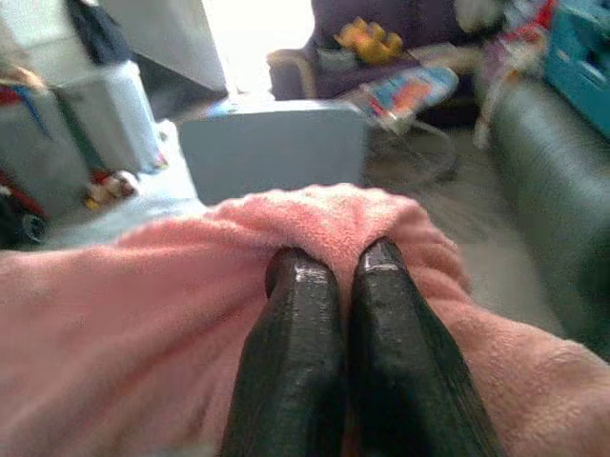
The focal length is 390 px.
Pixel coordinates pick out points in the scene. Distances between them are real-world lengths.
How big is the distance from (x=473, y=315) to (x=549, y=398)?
0.96 inches

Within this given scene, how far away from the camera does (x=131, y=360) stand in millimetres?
98

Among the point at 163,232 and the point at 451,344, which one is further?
the point at 163,232

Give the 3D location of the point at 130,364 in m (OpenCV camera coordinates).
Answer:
(-0.045, 0.035, 0.098)

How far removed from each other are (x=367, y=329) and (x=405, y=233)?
0.048 meters

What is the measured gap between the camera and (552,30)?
0.978 m

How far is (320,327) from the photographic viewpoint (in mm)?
61

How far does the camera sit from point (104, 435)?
93 millimetres

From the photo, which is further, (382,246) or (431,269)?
(431,269)

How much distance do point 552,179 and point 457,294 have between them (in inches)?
34.42

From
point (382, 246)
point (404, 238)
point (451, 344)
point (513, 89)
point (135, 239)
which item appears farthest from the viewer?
point (513, 89)

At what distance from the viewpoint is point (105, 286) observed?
11.1 cm

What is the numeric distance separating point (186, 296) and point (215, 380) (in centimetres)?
2.3

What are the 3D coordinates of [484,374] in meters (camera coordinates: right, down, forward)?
(0.035, 0.030, 0.078)

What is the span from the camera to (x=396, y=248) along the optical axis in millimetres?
86

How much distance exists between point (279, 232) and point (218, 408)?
45mm

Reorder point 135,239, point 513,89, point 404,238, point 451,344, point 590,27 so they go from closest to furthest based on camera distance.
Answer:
1. point 451,344
2. point 404,238
3. point 135,239
4. point 590,27
5. point 513,89

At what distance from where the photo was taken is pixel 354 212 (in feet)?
0.318

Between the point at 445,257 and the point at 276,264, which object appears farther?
the point at 445,257

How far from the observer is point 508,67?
1.180m

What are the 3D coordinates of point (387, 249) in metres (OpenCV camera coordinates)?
(0.017, 0.005, 0.083)

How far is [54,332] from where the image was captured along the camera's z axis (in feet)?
0.360
